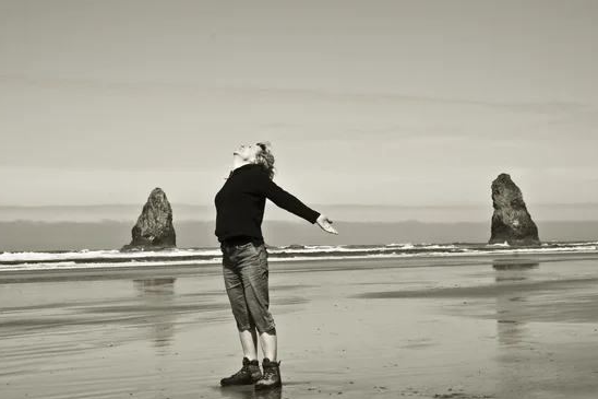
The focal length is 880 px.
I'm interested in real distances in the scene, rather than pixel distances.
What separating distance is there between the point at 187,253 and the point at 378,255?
742 inches

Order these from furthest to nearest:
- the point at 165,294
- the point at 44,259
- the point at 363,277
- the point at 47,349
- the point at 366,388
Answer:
the point at 44,259
the point at 363,277
the point at 165,294
the point at 47,349
the point at 366,388

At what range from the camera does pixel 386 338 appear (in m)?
11.9

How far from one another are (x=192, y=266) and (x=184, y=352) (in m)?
32.9

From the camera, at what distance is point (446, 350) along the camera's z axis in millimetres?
10473

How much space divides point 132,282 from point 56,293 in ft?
16.0

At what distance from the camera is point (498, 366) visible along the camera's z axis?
9028 millimetres

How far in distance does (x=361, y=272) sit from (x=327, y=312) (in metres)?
17.5

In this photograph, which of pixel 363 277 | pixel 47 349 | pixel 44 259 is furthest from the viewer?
pixel 44 259

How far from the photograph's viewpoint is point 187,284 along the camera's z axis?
1056 inches

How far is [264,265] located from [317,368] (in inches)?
51.7

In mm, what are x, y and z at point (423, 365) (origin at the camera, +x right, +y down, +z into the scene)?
(1319, 1751, 9325)

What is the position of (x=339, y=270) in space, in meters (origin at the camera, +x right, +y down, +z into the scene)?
(1.65, 2.87, 35.68)

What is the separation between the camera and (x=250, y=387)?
8.61 meters

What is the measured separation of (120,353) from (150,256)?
171 feet

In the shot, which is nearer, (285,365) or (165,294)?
(285,365)

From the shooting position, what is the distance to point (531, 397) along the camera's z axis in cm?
731

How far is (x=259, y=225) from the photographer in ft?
30.1

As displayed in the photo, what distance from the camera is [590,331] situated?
1189 cm

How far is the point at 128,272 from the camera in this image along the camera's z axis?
3759 cm

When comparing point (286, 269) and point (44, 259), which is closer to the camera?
point (286, 269)

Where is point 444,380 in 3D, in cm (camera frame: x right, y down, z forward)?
(137, 170, 830)

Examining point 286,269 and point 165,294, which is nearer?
point 165,294
